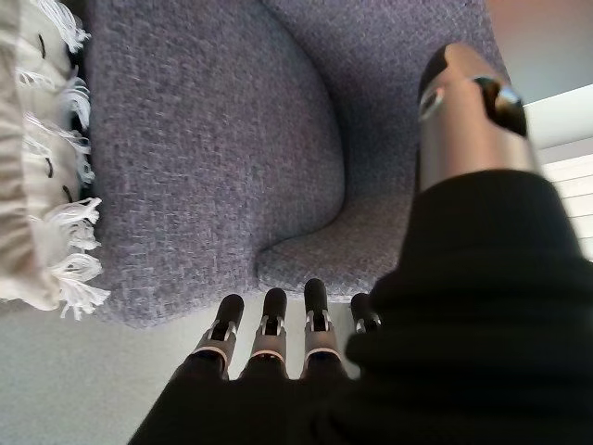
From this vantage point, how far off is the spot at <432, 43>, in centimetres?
~67.0 centimetres.
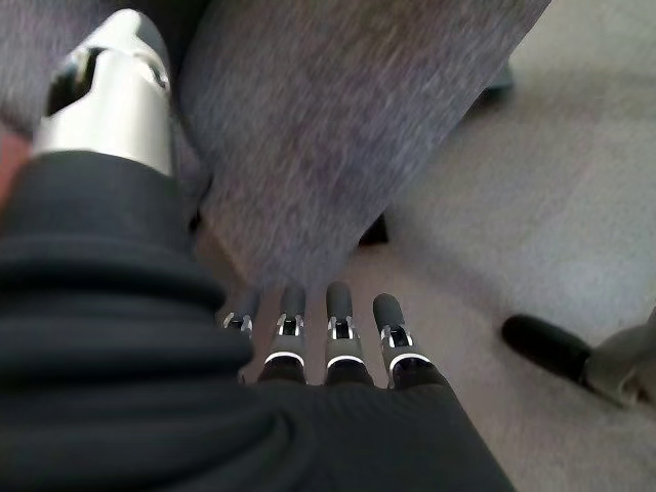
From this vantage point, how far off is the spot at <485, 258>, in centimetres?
~64.2 centimetres.
